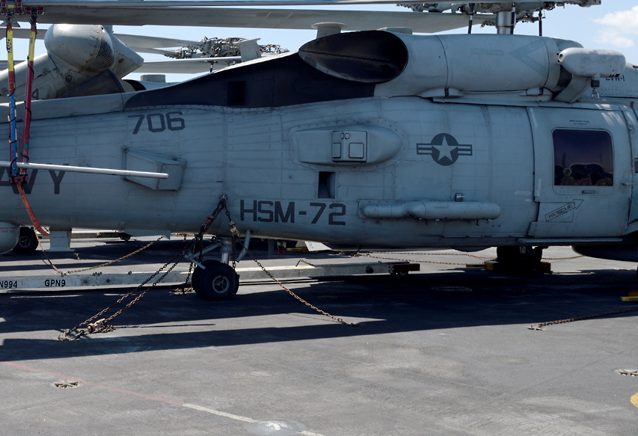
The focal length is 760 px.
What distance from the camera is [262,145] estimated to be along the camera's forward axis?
12503 millimetres

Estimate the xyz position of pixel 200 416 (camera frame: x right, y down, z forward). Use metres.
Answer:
(-1.04, 1.73, 6.76)

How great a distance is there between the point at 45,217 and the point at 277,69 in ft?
14.8

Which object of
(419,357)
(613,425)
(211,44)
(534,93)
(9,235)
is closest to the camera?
(613,425)

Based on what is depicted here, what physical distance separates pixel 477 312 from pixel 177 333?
487cm

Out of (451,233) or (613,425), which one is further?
(451,233)

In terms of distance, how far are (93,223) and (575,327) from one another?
24.6 feet

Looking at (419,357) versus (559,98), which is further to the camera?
(559,98)

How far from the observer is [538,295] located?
14.5 metres

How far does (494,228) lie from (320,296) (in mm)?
3223

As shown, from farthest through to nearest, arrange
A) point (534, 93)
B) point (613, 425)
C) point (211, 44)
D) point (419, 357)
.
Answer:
point (211, 44) > point (534, 93) > point (419, 357) > point (613, 425)

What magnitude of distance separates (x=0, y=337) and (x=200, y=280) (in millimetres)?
3492

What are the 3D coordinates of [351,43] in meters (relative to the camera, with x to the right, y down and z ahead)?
(0.55, -2.99, 12.87)

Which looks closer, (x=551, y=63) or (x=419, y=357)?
(x=419, y=357)

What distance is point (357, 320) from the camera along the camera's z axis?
1142cm

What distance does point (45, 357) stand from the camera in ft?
28.5

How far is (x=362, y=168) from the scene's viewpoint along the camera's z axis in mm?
12571

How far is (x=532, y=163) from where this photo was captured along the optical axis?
1335cm

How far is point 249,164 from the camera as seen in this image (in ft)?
40.8

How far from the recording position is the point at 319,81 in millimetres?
12712

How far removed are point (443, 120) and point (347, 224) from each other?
243 centimetres

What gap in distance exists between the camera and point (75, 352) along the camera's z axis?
896 centimetres

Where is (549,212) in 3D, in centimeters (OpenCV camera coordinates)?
(398, -11, 1357)
